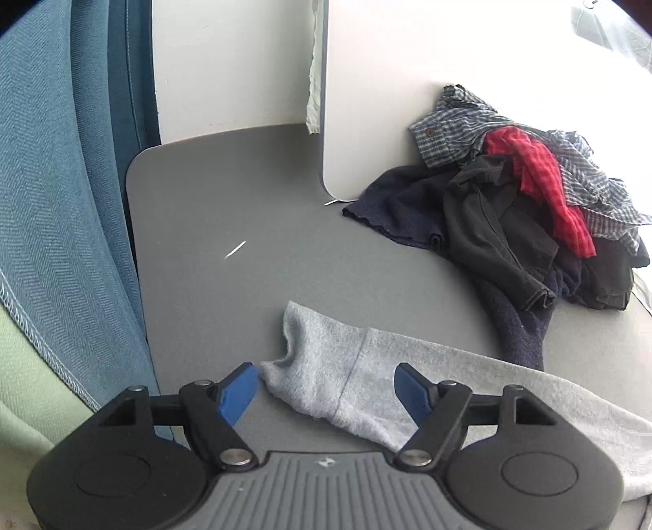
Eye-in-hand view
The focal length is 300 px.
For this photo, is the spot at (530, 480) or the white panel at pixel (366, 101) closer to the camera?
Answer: It looks like the spot at (530, 480) is nearer.
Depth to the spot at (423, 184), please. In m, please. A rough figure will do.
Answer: Estimated at 0.40 meters.
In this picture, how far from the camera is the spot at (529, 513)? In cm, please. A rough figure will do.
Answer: That's 4 centimeters.
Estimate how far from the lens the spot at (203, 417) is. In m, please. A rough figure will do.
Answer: It's about 0.08 meters away.
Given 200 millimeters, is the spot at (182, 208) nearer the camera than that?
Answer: no
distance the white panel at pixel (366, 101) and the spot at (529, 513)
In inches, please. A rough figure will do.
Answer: It's about 17 inches.
